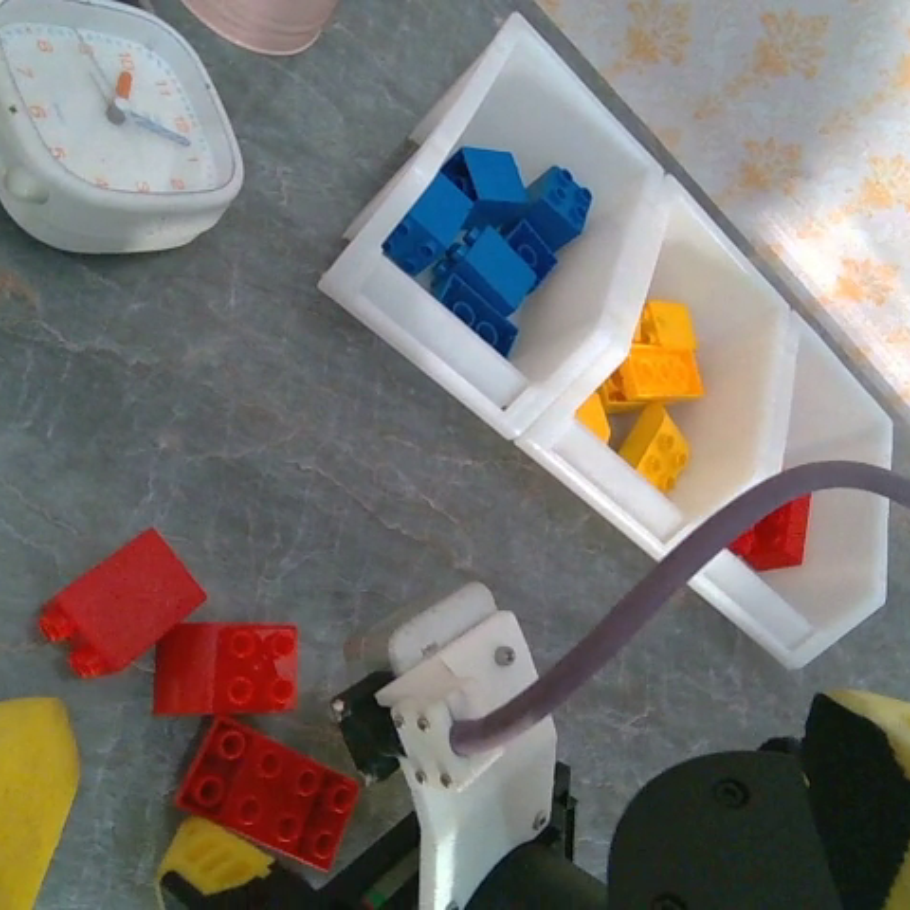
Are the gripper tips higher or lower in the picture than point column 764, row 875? higher
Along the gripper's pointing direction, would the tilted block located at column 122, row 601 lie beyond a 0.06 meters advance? yes
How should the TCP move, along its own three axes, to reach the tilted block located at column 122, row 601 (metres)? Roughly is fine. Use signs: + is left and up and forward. +0.10, -0.08, +0.13
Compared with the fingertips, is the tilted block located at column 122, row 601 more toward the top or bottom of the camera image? top
